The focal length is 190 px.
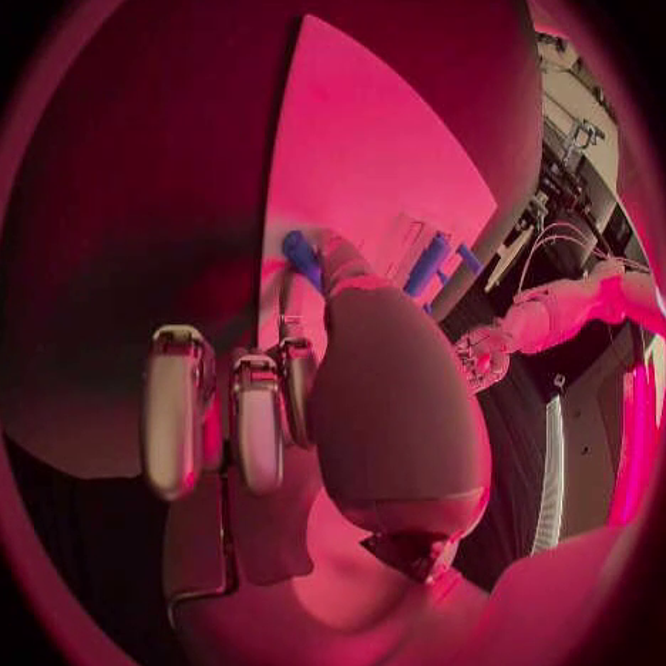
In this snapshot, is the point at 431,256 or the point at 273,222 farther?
the point at 431,256

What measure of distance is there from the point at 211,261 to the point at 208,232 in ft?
0.049

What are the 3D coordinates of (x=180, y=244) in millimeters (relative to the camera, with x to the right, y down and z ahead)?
(-77, -36, 74)

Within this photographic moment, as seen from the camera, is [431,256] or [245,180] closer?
[245,180]

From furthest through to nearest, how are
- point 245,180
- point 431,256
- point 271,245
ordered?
point 431,256 > point 271,245 > point 245,180

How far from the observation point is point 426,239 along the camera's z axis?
16.8 centimetres

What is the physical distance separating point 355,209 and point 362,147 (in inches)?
1.39

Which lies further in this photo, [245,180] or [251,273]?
[251,273]

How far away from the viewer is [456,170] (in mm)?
142

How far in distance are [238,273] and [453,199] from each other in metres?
0.226

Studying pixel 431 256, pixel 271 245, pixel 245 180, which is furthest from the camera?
pixel 431 256

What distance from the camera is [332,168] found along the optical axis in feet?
0.303

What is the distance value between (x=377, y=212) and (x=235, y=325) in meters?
0.129

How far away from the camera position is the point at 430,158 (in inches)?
4.71

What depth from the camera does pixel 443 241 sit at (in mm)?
164

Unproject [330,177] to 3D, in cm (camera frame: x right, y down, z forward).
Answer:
(-0.1, -7.1, 9.6)

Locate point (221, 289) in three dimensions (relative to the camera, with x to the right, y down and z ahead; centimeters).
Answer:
(-7.0, -2.2, 10.7)

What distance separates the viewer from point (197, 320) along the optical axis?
0.358 ft

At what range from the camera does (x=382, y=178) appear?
0.113 m

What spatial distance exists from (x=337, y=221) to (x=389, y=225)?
0.182 ft

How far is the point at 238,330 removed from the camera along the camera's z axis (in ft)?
0.458

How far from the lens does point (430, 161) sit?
0.122m

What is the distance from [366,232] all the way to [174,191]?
128 millimetres
